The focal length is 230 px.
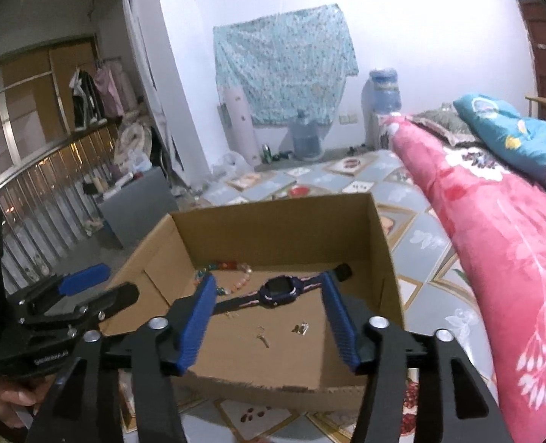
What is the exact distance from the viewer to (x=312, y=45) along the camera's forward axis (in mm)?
1610

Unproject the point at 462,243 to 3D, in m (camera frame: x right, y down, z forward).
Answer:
(0.290, 0.034, 0.269)

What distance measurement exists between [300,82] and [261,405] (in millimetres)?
2225

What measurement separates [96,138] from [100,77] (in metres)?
0.71

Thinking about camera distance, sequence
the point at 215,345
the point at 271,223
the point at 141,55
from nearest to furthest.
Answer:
1. the point at 215,345
2. the point at 271,223
3. the point at 141,55

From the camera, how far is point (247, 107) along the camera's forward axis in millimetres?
1979

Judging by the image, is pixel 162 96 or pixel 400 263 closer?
pixel 400 263

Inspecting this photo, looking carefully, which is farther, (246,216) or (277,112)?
(277,112)

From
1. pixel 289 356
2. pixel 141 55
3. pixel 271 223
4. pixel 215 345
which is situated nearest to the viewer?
pixel 289 356

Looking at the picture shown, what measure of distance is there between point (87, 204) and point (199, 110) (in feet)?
5.24

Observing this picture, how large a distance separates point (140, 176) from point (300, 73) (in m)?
1.62

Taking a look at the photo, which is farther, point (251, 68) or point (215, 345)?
point (251, 68)

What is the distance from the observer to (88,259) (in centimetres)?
144.4

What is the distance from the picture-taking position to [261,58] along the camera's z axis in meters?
1.77

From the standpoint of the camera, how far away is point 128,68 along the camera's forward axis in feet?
5.84

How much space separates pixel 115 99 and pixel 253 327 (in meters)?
2.61

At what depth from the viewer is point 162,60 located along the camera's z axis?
56.22 inches

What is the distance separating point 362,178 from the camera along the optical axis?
1.714ft

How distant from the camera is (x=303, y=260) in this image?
13.34 inches

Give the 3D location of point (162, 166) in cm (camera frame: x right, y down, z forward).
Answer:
(-103.0, -51.7, 196.2)

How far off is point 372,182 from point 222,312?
40.7cm

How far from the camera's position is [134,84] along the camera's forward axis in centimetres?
189.2

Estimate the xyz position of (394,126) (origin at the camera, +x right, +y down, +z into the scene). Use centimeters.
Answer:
(44.2, -34.4, 71.7)
